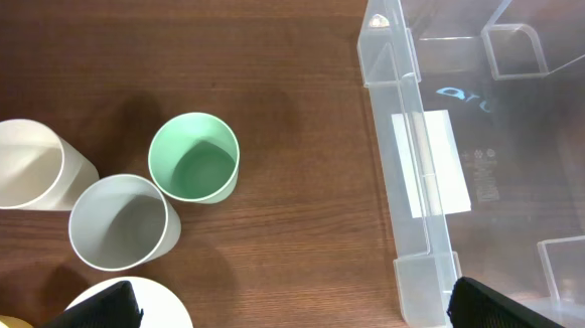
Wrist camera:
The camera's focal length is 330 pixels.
**Question:** On which side of the green cup located at (194, 145), right or left as the camera sees it, should a brace go so it doesn't tip when the gripper pulls it sideways?
**Answer:** right

**Question:** Suppose two grippers wait at opposite side edges of the image. Which one, left or right, has the longer reach to the green cup located at (194, 145)?
**Answer:** right

